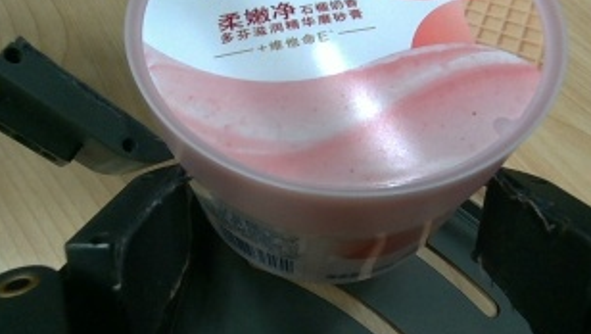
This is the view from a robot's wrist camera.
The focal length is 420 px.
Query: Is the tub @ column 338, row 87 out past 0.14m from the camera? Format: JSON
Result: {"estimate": false}
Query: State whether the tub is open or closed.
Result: closed, with its lid on
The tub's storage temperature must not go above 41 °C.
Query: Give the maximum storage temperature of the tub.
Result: 41 °C
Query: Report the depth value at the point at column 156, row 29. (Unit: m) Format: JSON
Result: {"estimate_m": 0.08}
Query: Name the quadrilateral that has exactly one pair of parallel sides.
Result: a trapezium (trapezoid in US English)
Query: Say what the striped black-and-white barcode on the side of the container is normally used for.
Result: It is scanned to identify the product, such as at a shop checkout.
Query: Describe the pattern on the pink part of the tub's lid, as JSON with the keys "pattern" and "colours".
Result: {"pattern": "creamy swirls", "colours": ["pink", "white"]}
